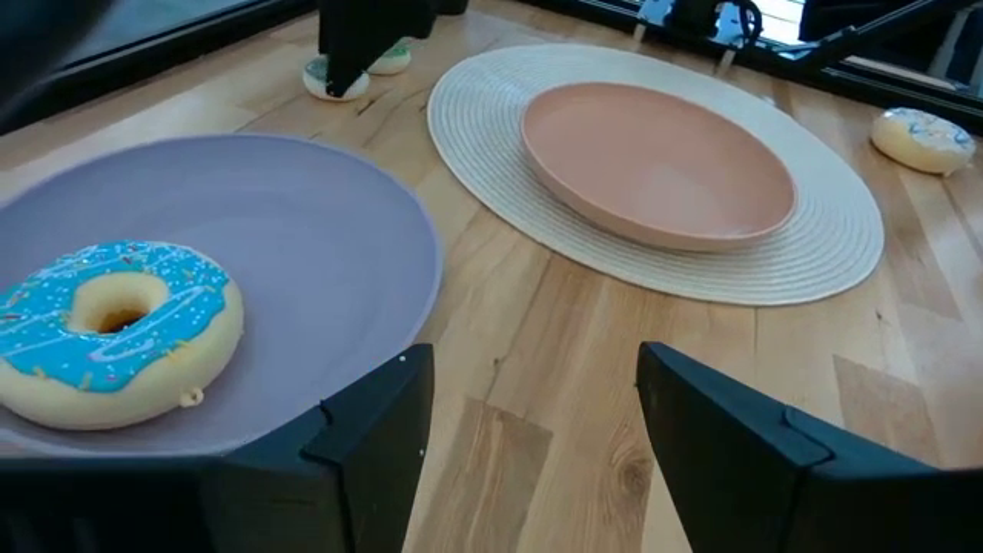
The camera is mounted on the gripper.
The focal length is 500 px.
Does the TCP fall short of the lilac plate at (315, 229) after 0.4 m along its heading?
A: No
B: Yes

A

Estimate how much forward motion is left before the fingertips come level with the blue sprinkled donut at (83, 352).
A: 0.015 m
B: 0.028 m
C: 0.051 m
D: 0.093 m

C

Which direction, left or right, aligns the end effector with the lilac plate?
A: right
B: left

B

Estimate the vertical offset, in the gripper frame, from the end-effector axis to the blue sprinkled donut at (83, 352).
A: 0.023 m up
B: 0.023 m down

B

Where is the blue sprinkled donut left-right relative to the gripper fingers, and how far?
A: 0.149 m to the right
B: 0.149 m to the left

B

